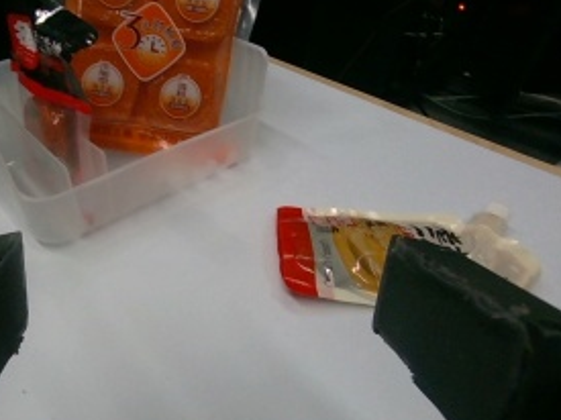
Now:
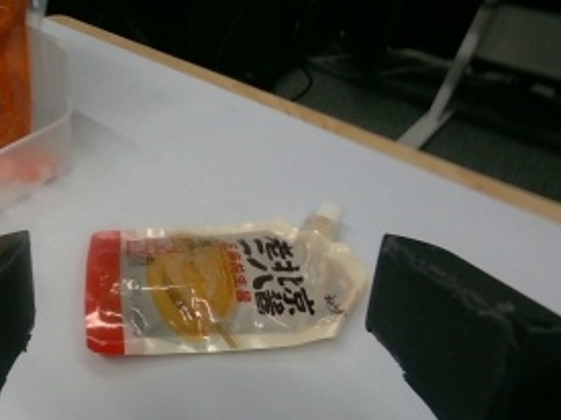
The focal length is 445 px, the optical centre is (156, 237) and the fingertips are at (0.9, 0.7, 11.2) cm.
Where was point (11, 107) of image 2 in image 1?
[210, 101]
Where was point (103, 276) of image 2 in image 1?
[294, 237]
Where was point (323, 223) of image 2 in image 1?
[492, 219]
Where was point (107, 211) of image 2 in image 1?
[283, 193]
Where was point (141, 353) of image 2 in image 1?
[332, 298]
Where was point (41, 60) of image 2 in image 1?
[240, 66]
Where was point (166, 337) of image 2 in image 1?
[351, 289]
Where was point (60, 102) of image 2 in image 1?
[251, 102]
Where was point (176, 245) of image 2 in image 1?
[355, 222]
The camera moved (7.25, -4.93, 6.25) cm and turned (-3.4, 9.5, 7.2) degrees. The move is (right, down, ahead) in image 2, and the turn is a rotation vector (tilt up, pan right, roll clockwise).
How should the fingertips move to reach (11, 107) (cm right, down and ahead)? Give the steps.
Same point in image 1: (210, 101)
Lens distortion: small
Corrected for the turn = (210, 101) rotated by (3.4, -9.5, -7.2) degrees = (117, 71)
Disparity in x = 117 - 11 = 106 px
Pixels from centre = 117 - 156 = -39 px
Depth = (focal length * move right - pixels from centre * move ahead) / disparity = (445 * 7.25 - (-39) * 6.25) / 106 = (3226.25 - (-243.75)) / 106 = 3470 / 106 = 32.7 cm
Right of the camera ≈ -10.7 cm
Down from the camera ≈ -9.7 cm
Offset = (right, down, depth) - fingertips = (-10.7, -9.7, 32.7) - (0.9, 0.7, 11.2) = (-11.6, -10.4, 21.5) cm
Between the fingers? no
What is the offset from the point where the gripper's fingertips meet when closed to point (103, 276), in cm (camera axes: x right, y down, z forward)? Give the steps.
Same point in image 1: (294, 237)
Lens distortion: small
Corrected for the turn = (294, 237) rotated by (3.4, -9.5, -7.2) degrees = (214, 199)
Disparity in x = 214 - 103 = 111 px
Pixels from centre = 214 - 156 = 58 px
Depth = (focal length * move right - pixels from centre * move ahead) / disparity = (445 * 7.25 - 58 * 6.25) / 111 = (3226.25 - 362.5) / 111 = 2863.75 / 111 = 25.8 cm
Right of the camera = (x - centre x) * depth / focal length = (103 - 156) * 25.8 / 445 = -3.1 cm
Down from the camera = (y - centre y) * depth / focal length = (276 - 237) * 25.8 / 445 = 2.3 cm
Offset = (right, down, depth) - fingertips = (-3.1, 2.3, 25.8) - (0.9, 0.7, 11.2) = (-4.0, 1.6, 14.6) cm
Between the fingers? no
